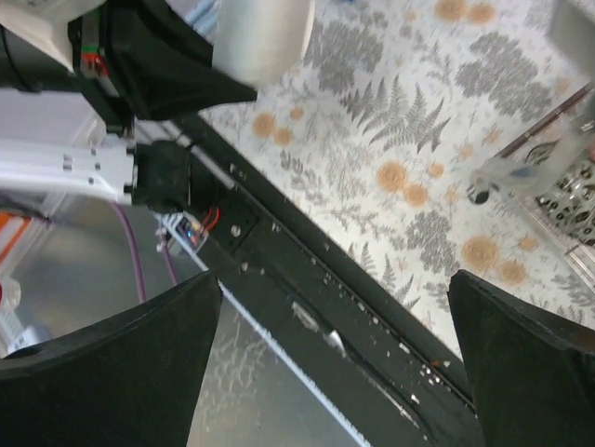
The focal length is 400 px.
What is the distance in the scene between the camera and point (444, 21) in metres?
0.517

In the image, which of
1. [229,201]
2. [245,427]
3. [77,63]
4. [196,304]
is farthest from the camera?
[229,201]

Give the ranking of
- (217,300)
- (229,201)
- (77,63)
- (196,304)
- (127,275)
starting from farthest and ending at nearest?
(127,275)
(229,201)
(77,63)
(217,300)
(196,304)

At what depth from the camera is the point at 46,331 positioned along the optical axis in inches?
29.27

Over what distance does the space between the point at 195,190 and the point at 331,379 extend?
0.318m

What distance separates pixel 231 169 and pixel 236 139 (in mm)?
48

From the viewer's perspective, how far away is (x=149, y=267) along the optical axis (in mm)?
666

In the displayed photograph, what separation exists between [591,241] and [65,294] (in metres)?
0.795

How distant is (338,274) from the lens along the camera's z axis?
1.763 feet

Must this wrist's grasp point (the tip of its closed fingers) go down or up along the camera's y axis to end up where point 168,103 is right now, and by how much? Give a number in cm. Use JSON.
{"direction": "up", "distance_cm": 10.2}

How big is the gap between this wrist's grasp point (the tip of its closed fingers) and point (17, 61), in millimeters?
211

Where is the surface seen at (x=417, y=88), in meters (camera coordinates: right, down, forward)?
(0.159, -0.179, 0.520)

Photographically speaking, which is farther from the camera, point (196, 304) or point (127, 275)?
point (127, 275)

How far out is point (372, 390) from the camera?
1.599 feet

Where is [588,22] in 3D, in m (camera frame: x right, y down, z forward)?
(0.097, -0.067, 0.125)

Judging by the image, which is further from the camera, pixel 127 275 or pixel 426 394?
pixel 127 275

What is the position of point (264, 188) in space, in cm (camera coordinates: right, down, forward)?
(-4.7, -5.1, 60.2)

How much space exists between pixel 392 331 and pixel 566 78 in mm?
368

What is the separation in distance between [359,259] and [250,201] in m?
0.188

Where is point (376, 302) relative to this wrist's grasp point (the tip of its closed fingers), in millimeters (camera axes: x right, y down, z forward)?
(89, 82, 368)

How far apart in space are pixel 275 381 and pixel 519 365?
49.8cm

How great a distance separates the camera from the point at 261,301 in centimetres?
57.0

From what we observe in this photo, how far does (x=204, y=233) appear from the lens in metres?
0.628

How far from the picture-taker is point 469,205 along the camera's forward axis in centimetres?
47.1

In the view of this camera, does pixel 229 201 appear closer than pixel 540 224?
No

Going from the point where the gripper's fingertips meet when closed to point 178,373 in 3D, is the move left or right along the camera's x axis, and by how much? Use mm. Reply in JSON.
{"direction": "left", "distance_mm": 46}

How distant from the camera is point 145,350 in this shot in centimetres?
9.5
